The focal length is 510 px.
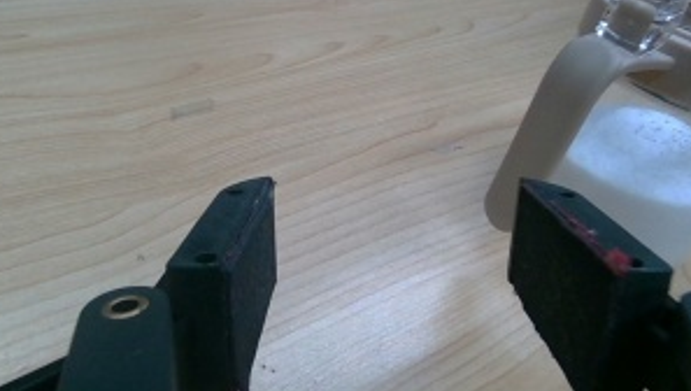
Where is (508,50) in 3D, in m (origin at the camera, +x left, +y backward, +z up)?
(-0.113, -0.348, 0.101)

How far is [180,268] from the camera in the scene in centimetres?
7.0

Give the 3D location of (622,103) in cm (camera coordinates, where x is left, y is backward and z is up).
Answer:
(-9.0, -16.2, 3.0)

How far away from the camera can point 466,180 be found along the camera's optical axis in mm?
233

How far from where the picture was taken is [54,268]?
16.5cm

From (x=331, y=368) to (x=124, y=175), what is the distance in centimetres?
11.4

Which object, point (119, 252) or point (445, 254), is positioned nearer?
point (119, 252)

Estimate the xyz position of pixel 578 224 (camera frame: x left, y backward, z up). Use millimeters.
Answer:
(-38, -81, -5)

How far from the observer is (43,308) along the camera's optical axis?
0.15 metres

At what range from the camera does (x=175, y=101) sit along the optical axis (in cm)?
24.5

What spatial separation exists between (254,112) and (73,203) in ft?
0.31

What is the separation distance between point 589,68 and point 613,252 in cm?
8.7

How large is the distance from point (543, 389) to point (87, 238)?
0.16 meters

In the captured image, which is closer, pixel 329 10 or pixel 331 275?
pixel 331 275

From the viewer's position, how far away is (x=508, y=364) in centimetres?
16.3

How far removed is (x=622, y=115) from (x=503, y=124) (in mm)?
110

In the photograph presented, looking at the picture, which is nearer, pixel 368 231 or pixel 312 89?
pixel 368 231

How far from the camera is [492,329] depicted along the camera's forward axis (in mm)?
173

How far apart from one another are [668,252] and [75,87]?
0.879 ft

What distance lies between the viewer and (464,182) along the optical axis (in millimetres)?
230

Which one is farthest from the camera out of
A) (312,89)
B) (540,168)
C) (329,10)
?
(329,10)

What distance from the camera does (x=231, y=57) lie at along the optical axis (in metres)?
0.28

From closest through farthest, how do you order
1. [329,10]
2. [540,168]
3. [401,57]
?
[540,168], [401,57], [329,10]
